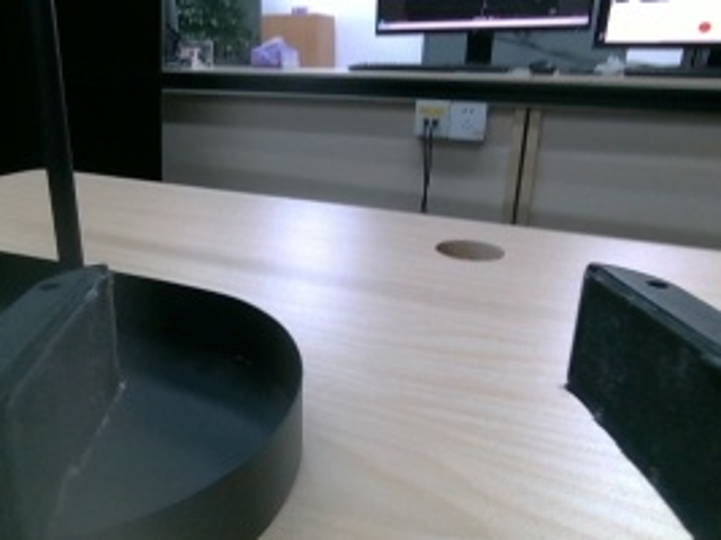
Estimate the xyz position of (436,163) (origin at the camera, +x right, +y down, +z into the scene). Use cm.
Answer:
(18.3, -26.6, 148.7)

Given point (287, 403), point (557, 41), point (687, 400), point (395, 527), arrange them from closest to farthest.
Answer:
point (687, 400)
point (395, 527)
point (287, 403)
point (557, 41)

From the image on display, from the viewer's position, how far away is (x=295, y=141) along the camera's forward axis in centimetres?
159.7

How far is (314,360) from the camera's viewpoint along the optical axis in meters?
0.276

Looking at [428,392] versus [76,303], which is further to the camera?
[428,392]

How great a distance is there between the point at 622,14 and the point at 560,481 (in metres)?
1.617

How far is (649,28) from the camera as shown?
4.986 feet

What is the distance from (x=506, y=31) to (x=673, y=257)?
138.9 centimetres

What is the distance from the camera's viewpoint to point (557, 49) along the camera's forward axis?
1703 millimetres

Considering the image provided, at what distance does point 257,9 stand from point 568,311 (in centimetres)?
198.9

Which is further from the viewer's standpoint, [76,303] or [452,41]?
[452,41]

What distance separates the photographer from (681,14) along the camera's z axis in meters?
1.481

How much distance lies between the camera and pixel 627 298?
0.091 meters

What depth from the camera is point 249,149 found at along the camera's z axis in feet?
5.434

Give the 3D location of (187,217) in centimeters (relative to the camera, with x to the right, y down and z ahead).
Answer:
(-15.3, -4.6, 50.4)

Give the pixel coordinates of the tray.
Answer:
(263, 433)

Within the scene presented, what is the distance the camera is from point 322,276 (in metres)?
0.381

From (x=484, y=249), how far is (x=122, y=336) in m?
0.270
